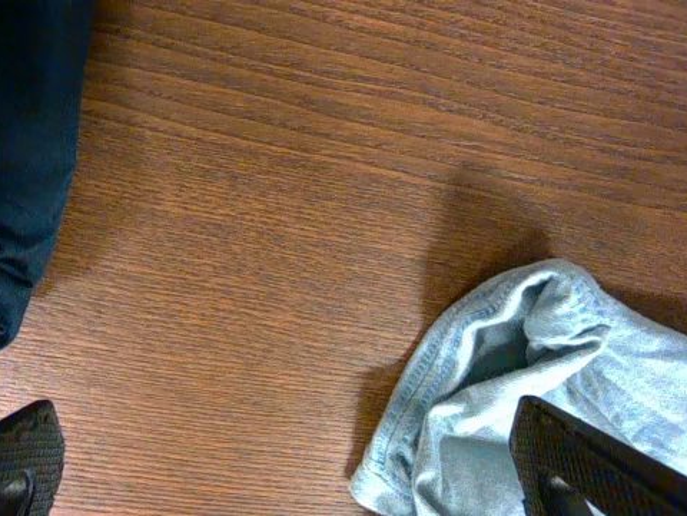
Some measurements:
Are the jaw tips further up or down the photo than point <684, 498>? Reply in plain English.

In the photo, the jaw tips appear further up.

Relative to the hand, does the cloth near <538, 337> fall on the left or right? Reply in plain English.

Right, that's it.

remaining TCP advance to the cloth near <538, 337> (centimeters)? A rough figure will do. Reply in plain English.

5 cm more.

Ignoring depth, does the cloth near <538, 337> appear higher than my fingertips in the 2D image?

Yes.

